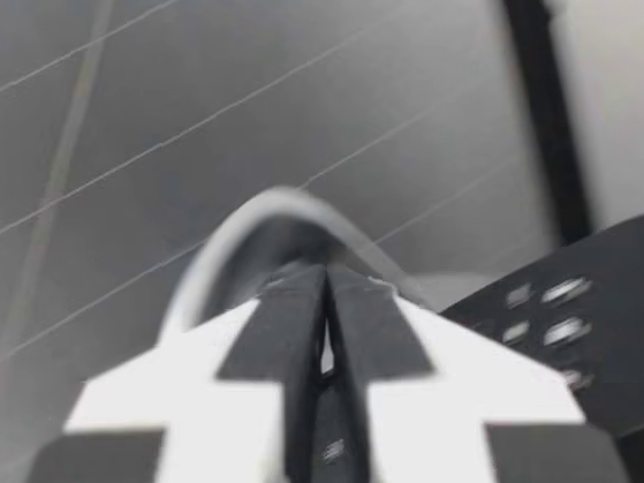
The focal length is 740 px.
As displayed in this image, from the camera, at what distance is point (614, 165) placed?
1.222 ft

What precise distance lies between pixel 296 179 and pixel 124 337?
0.363 ft

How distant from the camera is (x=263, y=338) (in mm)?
81

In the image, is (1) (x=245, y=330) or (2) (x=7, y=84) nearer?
(1) (x=245, y=330)

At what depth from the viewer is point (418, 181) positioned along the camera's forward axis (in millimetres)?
361

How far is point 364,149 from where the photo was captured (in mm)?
350

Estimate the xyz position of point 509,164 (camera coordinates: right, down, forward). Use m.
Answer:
(0.094, -0.039, 0.368)

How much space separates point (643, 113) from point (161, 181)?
0.235m

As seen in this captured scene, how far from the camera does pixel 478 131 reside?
0.359 meters

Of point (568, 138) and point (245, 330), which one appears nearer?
point (245, 330)

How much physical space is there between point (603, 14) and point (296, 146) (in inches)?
6.08

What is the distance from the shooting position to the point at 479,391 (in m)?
0.067

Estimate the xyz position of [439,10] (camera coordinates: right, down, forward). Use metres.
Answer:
(0.054, -0.107, 0.340)

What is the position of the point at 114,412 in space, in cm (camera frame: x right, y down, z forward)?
(-1.8, 1.5, 6.4)

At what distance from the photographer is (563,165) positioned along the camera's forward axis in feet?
1.216

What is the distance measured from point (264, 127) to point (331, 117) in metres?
0.032

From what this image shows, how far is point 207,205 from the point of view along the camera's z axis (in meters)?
0.337

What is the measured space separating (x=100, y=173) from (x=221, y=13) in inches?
3.35

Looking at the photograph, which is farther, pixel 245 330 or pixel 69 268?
pixel 69 268

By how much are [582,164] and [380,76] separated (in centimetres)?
11.6

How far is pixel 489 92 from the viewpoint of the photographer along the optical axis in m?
0.354
